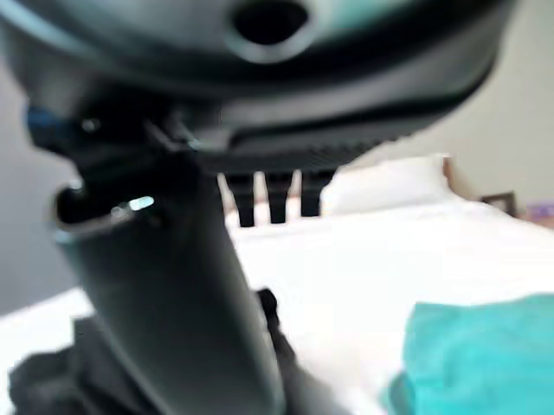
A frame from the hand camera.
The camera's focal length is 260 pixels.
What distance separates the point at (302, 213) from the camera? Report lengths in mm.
Approximately 151 millimetres
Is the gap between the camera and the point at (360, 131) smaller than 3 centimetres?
Nope
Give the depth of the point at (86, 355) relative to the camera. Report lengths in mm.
Approximately 214 millimetres
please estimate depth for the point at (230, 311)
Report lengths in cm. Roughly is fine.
Approximately 8 centimetres
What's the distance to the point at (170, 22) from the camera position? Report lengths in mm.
Approximately 39 millimetres
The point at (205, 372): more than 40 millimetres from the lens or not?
Yep
